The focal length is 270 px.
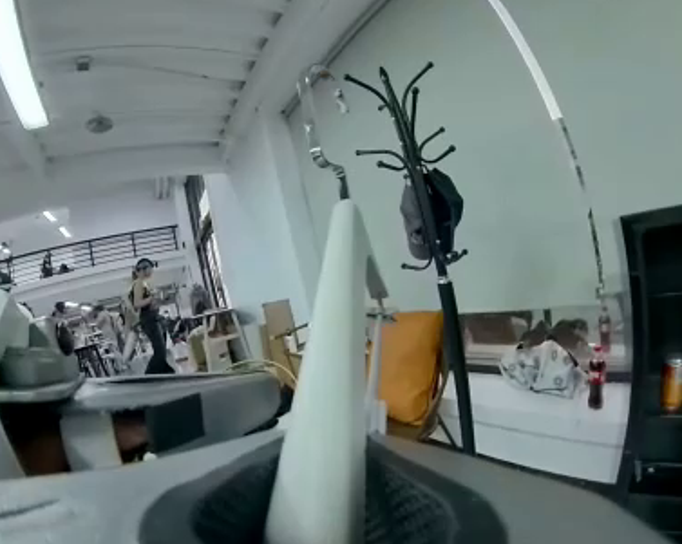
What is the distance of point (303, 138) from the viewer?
7.136 ft

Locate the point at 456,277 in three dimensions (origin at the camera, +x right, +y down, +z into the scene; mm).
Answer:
(578, 21, 1315)

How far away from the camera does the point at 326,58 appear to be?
1.75 m

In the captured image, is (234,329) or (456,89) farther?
(234,329)

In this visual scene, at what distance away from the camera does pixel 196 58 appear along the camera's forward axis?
1.68 m

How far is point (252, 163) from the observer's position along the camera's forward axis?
2493 mm

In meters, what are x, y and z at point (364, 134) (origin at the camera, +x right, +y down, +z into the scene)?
(0.152, -0.875, 1.662)

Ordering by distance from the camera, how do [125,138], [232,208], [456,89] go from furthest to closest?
[232,208] > [125,138] > [456,89]

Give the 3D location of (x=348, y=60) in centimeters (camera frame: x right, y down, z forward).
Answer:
(5.9, -142.6, 162.0)

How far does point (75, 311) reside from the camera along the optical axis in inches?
145.27

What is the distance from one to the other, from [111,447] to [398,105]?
107.8 cm

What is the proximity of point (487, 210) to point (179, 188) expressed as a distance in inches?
234.67

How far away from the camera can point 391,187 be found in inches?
61.89

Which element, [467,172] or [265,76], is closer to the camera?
[467,172]

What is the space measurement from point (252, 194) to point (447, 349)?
2269 millimetres

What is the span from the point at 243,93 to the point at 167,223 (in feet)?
14.86

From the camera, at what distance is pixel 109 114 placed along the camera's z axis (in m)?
1.76

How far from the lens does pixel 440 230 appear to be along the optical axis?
857 mm

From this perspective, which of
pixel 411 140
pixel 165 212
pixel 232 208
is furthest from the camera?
pixel 165 212

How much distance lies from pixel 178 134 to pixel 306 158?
1.51m

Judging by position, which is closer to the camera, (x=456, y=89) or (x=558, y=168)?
(x=558, y=168)

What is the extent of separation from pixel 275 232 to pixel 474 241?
1642 mm

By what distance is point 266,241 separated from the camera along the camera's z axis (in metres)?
2.51
